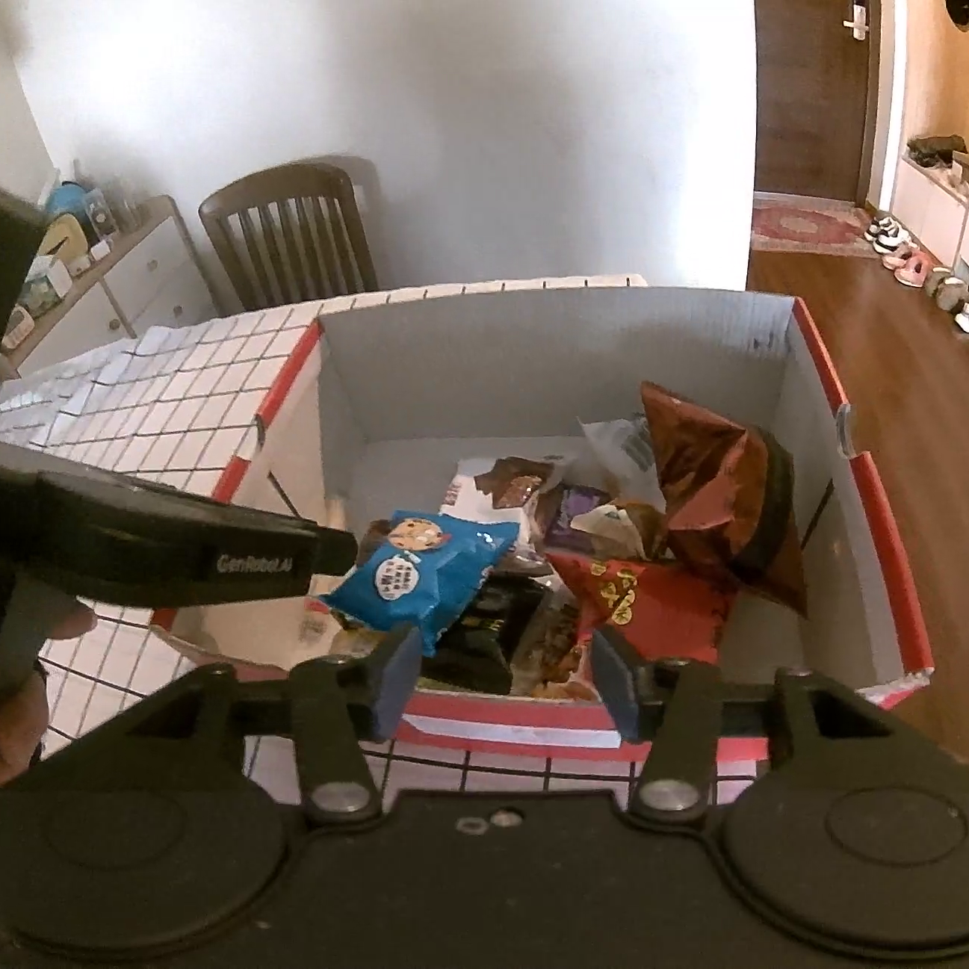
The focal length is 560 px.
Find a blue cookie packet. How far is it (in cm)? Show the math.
Position in the image: (434, 562)
Edges: (386, 539), (471, 600)
Apparent span = √((471 − 386)² + (600 − 539)²) = 105 px
Physical span ≈ 4.6 cm
Distance from the camera = focal length × physical span / apparent span = 560 × 4.6 / 105 = 24.5 cm
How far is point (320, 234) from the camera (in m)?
1.020
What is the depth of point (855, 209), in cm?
208.2
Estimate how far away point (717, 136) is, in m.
0.832
